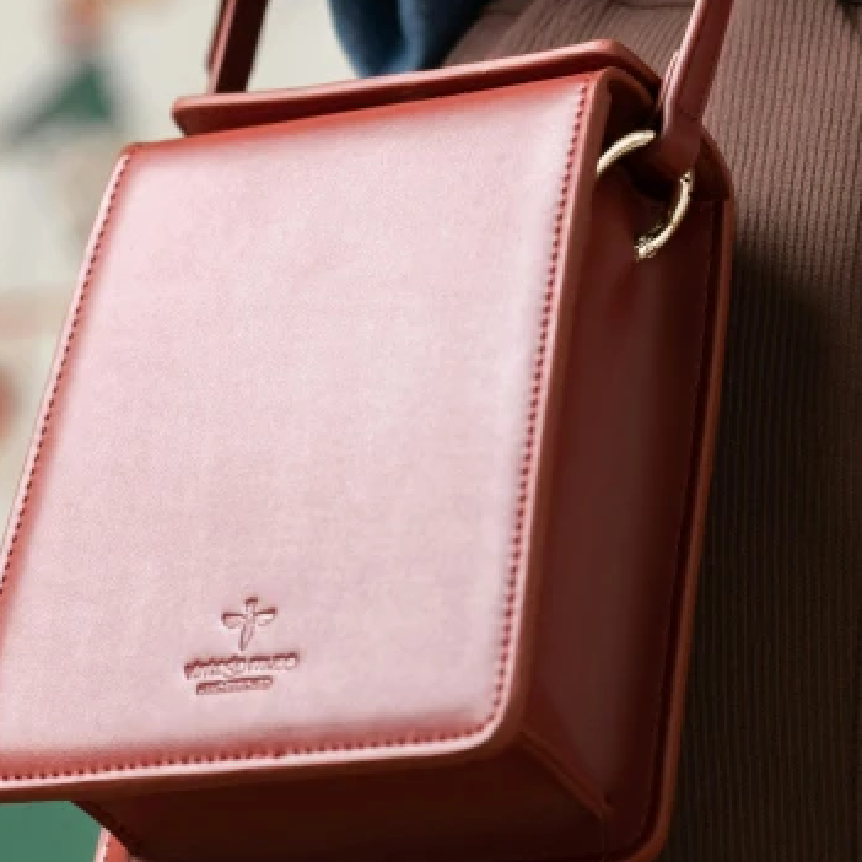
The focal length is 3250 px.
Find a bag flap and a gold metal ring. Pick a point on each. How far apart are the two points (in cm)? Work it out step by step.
Bag flap: pixel (293, 450), depth ≈ 87.9 cm
Gold metal ring: pixel (676, 202), depth ≈ 89.5 cm
Difference in the image plane ≈ 12.5 cm
Depth difference = 89.5 - 87.9 = 1.6 cm
Straight-line distance = sqrt(difference in the image plane^2 + depth difference^2) = sqrt(12.5^2 + 1.6^2) = 12.6 cm
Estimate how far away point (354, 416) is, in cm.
87.4
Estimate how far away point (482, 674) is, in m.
0.819
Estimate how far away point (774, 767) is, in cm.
87.5
